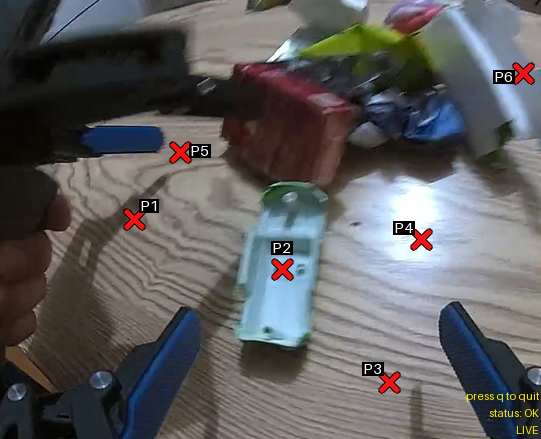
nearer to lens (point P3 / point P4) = point P3
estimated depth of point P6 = 5 inches
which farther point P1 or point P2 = point P1
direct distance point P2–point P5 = 6 inches
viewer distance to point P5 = 10 inches
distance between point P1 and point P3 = 7 inches
